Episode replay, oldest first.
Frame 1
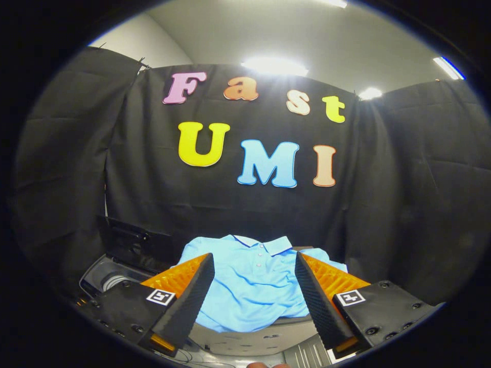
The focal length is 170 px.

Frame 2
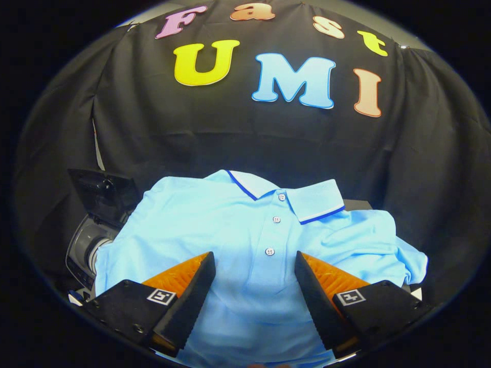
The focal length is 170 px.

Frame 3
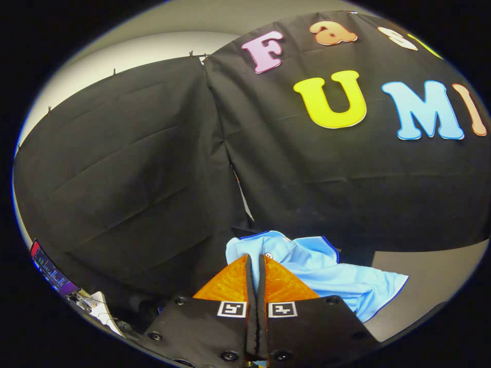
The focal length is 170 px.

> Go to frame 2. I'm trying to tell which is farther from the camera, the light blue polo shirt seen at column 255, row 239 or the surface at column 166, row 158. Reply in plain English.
The surface at column 166, row 158 is the more distant one.
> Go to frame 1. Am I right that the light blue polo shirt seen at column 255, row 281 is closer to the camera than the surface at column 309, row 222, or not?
Yes
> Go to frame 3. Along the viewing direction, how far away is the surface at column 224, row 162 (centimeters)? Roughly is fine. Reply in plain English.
97 centimeters.
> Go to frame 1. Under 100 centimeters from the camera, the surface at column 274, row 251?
Yes
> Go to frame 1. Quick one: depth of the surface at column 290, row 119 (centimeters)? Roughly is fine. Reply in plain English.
Roughly 97 centimeters from the viewpoint.
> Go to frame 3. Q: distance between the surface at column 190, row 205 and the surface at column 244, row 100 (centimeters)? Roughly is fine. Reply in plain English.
About 74 centimeters.
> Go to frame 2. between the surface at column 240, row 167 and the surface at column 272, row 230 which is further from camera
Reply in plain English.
The surface at column 240, row 167 is deeper.
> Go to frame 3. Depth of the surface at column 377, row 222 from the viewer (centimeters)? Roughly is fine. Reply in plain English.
64 centimeters.
